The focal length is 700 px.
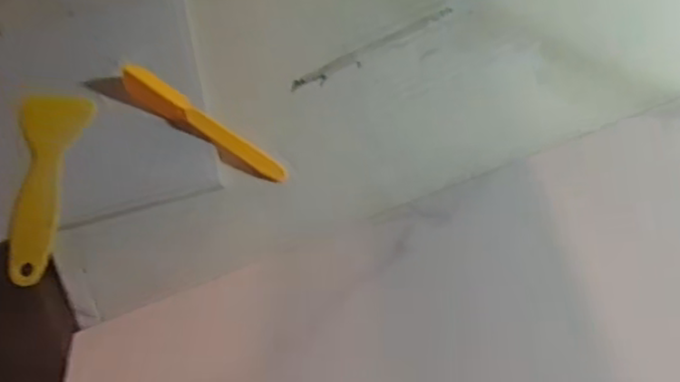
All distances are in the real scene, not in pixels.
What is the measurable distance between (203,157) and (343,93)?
101 mm

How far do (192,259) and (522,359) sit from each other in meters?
0.208

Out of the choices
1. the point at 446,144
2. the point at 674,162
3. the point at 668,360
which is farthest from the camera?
the point at 446,144

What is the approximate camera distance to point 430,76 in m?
0.470

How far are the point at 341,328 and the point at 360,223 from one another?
2.81 inches

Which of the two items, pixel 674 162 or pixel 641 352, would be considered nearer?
pixel 641 352

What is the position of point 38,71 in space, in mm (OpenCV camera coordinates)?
(-204, -81, 490)

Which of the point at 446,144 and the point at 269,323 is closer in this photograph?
the point at 269,323

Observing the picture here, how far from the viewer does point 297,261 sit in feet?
1.364

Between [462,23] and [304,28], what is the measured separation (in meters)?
0.109

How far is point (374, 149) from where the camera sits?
45.3 centimetres

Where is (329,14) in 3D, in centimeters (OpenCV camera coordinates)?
(-0.7, -12.2, 49.0)

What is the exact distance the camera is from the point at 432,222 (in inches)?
16.33

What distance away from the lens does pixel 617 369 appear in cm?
35.7

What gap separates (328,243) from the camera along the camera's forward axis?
420mm

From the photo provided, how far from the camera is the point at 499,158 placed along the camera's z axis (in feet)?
1.448

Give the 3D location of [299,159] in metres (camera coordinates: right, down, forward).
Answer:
(-0.026, -0.020, 0.460)

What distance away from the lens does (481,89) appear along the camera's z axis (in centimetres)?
46.1

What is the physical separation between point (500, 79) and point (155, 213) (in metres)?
0.242

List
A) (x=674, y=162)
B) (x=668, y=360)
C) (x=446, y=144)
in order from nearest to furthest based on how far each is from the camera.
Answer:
(x=668, y=360) → (x=674, y=162) → (x=446, y=144)

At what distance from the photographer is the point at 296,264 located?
0.414m

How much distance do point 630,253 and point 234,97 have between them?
0.269 metres

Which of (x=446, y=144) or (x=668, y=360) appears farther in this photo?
(x=446, y=144)
